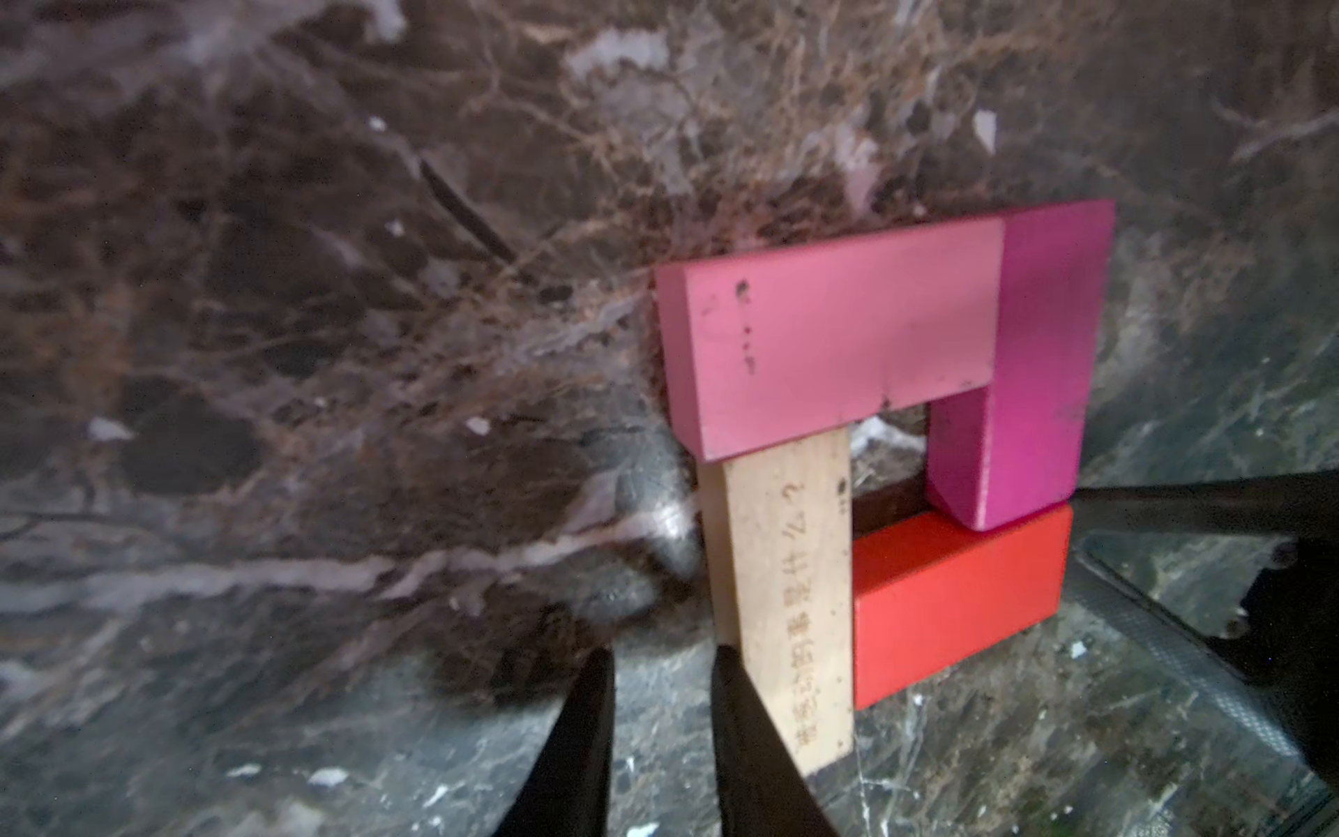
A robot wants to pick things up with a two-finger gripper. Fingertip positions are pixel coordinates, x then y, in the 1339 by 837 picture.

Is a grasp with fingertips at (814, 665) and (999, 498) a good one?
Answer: No

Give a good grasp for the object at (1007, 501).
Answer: [[601, 497], [874, 462]]

